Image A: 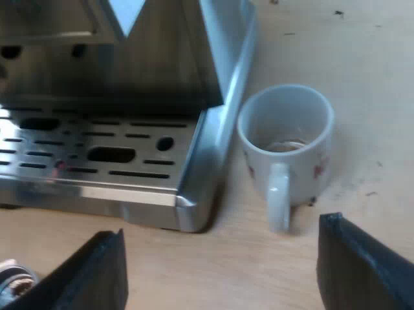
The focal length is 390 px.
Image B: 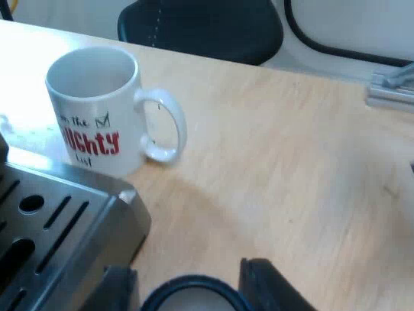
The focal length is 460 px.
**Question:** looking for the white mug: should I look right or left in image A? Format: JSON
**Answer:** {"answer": "right"}

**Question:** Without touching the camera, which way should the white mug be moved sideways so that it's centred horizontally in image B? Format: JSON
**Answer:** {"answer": "right"}

